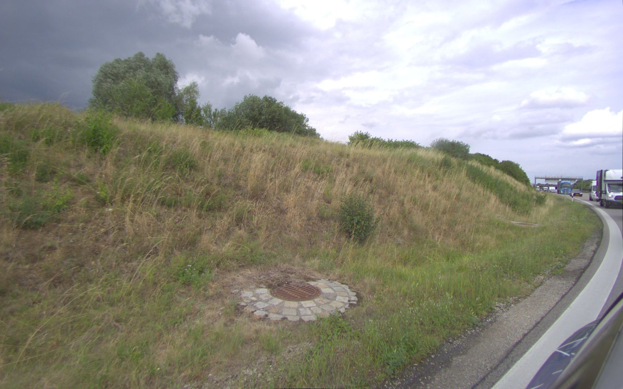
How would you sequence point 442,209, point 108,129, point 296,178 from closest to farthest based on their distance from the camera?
point 108,129
point 296,178
point 442,209

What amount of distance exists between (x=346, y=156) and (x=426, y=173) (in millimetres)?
6186

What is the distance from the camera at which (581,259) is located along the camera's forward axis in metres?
7.41

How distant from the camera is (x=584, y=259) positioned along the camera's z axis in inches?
290

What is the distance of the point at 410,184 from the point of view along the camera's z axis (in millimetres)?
13807

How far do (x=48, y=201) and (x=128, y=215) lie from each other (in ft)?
3.80

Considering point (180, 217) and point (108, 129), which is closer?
point (180, 217)

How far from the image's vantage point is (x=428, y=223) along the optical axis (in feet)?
36.5

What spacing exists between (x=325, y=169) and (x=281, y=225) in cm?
412

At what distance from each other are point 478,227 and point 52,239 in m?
13.5

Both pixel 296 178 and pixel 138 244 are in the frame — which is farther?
pixel 296 178

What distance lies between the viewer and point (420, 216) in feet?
37.1

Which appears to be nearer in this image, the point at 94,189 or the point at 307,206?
the point at 94,189

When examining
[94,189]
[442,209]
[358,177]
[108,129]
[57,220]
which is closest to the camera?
[57,220]

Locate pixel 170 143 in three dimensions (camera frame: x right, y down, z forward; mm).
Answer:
(-3487, -1158, 8204)

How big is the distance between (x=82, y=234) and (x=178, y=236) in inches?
54.3

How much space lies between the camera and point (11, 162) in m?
5.44

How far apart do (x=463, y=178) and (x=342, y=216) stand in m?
14.9

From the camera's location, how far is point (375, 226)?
26.9 feet

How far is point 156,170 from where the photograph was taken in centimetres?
704

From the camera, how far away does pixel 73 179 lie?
19.2 feet

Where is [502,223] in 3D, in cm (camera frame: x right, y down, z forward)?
(834, 133, 1374)

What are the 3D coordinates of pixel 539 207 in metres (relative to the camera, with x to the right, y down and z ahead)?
(17.90, 1.24, 24.83)
